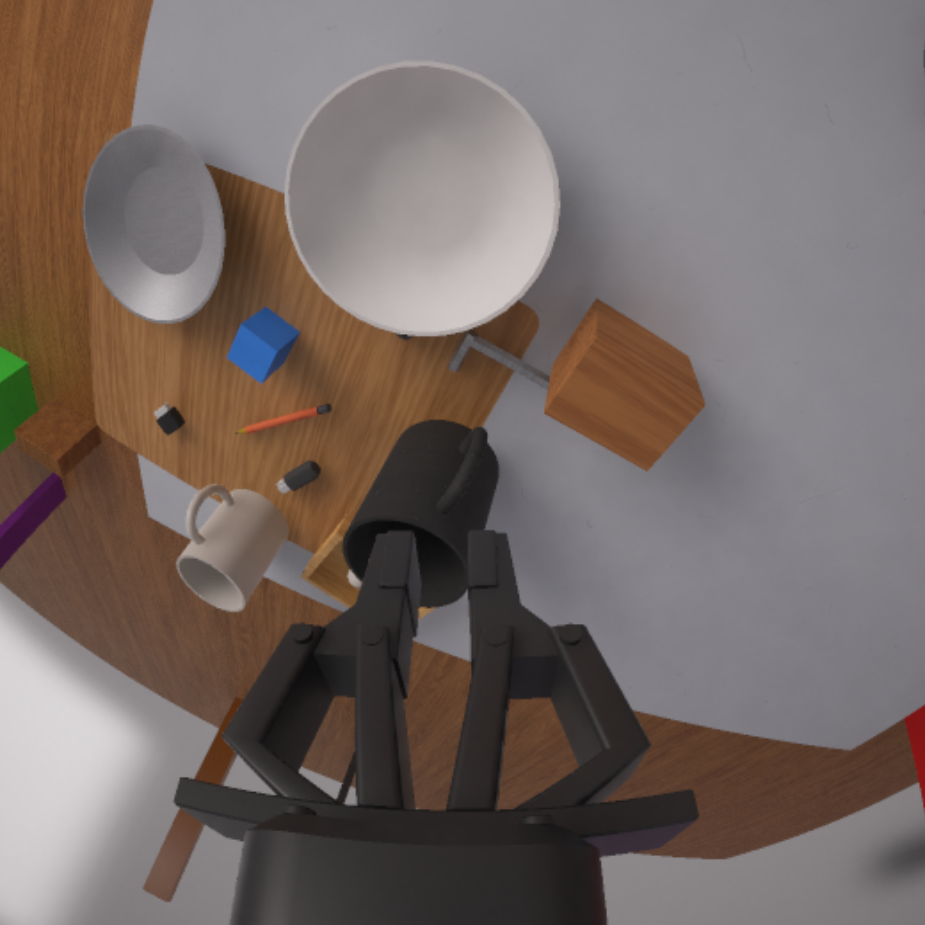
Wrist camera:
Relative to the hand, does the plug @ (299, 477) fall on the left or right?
Left.
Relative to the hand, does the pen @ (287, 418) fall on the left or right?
Left.
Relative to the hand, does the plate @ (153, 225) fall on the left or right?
Left.
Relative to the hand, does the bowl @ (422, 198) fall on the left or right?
Left.
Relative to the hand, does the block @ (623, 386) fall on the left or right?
Right.
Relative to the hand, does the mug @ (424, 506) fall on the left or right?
Left.
